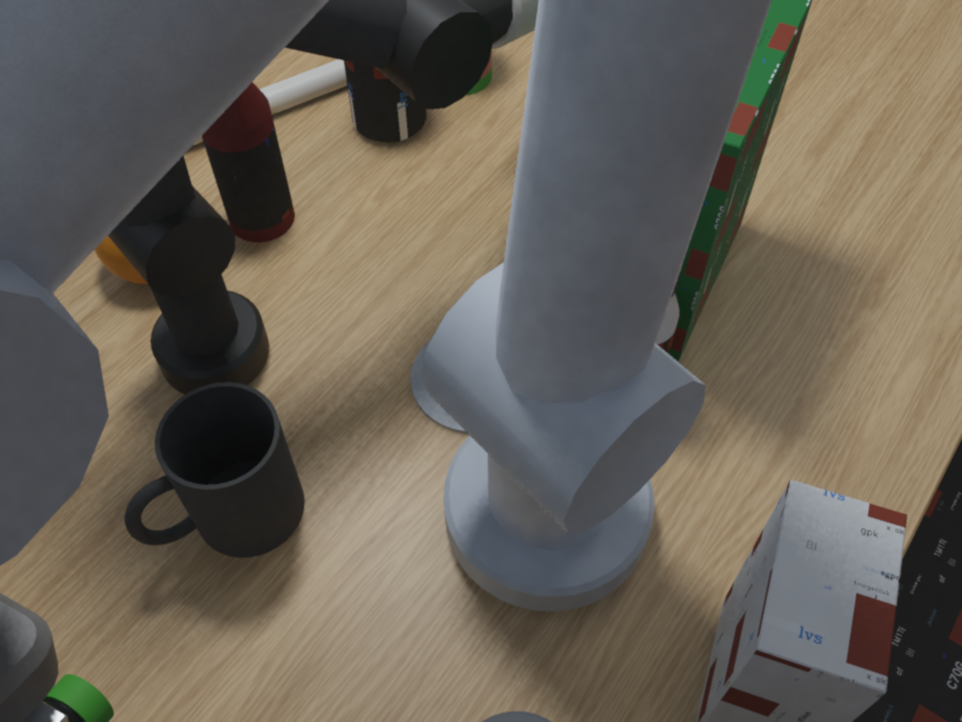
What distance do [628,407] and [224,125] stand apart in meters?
0.411

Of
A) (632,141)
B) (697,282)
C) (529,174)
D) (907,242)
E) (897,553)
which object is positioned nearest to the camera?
(632,141)

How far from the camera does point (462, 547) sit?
633mm

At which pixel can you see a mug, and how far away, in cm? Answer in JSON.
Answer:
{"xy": [218, 453], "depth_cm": 68.1}

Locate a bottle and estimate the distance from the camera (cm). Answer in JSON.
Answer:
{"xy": [250, 168], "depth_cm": 75.8}

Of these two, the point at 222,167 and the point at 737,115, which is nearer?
the point at 737,115

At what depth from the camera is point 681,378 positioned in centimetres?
49.9

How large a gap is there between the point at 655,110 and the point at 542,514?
304 mm

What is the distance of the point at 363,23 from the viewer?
550mm

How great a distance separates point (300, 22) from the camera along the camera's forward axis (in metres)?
0.228

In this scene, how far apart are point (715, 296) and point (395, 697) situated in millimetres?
404

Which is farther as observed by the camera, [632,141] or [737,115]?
[737,115]

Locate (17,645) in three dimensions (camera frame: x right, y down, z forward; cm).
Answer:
(-14.7, 9.0, 30.8)

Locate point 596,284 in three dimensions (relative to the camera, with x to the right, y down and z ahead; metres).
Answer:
(0.050, -0.033, 0.421)

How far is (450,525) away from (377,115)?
401mm

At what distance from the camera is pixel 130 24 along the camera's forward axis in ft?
0.634

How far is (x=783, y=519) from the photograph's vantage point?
490 mm

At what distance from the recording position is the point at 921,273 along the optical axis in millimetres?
805

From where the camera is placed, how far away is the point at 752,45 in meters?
0.346
